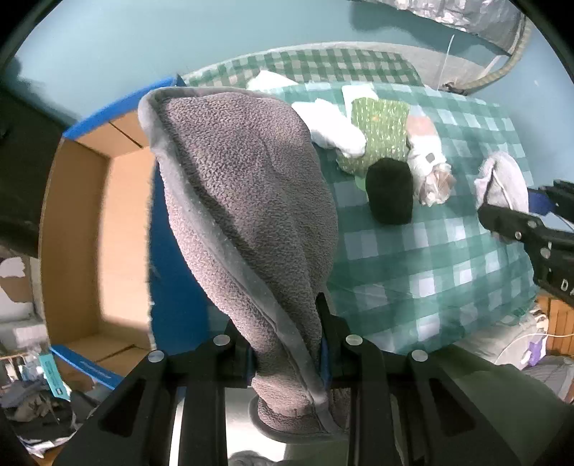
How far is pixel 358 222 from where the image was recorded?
9.31 inches

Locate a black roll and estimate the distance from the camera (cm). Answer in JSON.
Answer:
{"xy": [389, 192], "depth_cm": 19.9}

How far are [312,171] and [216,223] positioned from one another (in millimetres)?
66

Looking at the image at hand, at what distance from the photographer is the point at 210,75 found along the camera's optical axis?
0.613m

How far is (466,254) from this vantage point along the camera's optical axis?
22.2cm

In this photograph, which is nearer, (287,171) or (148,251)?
(287,171)

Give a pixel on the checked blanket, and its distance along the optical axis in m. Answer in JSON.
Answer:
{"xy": [413, 258], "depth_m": 0.228}

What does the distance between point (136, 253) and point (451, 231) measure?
0.420 meters

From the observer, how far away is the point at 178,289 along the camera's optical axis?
0.558 ft

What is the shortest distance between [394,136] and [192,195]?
0.781 feet

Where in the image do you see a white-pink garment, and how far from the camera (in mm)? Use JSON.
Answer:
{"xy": [427, 151], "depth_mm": 198}

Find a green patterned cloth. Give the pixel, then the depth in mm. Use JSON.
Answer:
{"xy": [384, 133], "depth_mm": 215}

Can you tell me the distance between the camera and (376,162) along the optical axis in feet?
0.679

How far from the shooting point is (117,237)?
25.3 cm

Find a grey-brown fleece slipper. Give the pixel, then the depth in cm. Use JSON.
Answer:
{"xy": [248, 215], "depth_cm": 7.6}

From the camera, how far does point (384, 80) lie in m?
0.602

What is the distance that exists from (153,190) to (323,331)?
143 millimetres

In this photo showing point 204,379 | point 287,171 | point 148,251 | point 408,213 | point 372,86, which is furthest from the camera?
point 372,86

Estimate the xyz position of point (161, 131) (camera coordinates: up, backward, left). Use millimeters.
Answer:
(39, -62, 45)

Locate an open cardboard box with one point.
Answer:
(90,229)

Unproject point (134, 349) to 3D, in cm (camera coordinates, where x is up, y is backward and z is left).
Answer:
(-14.7, -22.1, 20.6)

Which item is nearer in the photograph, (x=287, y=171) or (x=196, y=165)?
(x=196, y=165)

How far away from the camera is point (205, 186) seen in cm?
7.1
